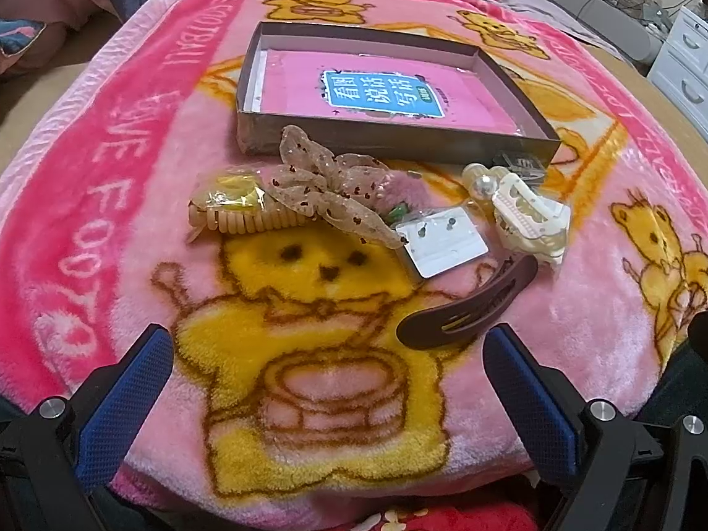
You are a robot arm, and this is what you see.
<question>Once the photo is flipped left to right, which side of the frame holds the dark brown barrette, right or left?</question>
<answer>left</answer>
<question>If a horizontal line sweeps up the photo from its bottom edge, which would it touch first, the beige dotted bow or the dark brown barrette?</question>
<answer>the dark brown barrette</answer>
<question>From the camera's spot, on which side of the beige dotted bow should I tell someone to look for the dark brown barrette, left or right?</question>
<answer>right</answer>
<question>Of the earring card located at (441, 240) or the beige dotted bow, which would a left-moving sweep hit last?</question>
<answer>the beige dotted bow</answer>
